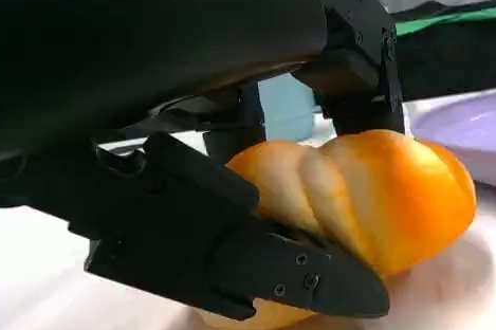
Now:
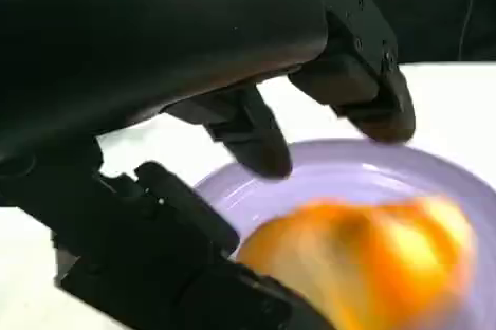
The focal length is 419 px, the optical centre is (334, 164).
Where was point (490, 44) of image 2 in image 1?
out of view
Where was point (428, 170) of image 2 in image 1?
out of view
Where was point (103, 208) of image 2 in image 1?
on the gripper
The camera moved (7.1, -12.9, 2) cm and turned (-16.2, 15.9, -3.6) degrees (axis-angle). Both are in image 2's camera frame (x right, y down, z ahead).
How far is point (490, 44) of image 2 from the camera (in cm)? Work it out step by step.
Same point in image 1: out of view, so can't triangulate
Estimated depth ≈ 75.1 cm
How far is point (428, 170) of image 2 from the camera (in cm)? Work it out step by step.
Same point in image 1: out of view, so can't triangulate
Estimated depth ≈ 28.7 cm
